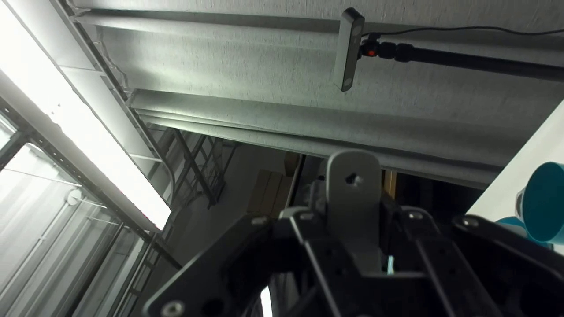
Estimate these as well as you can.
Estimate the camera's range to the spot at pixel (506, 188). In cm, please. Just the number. 77.8
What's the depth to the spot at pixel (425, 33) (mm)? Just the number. 1112
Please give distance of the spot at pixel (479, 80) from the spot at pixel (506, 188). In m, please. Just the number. 0.587
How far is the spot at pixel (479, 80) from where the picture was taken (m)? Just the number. 1.200
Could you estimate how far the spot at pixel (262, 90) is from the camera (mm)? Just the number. 1604
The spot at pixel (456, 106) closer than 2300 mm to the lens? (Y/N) Y
